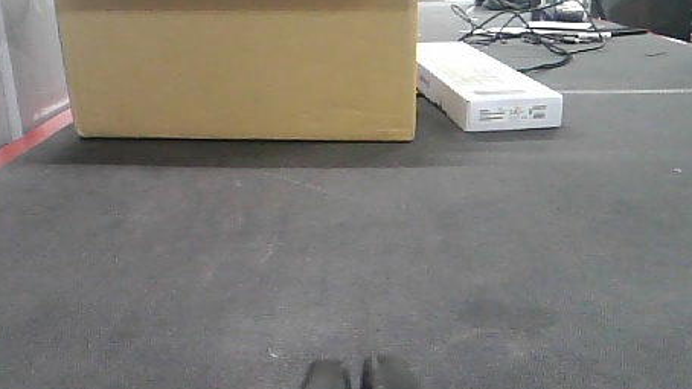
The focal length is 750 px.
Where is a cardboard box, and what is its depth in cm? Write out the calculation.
Location: (237, 40)
Edge pixels: (61, 41), (415, 41)
Span in pixels = 415 - 61 = 354 px
Physical span ≈ 43.6 cm
Depth = focal length * physical span / span in pixels = 750 * 43.6 / 354 = 92.4 cm
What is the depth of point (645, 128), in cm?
102.7
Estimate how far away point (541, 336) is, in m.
0.500
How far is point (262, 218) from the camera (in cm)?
71.2
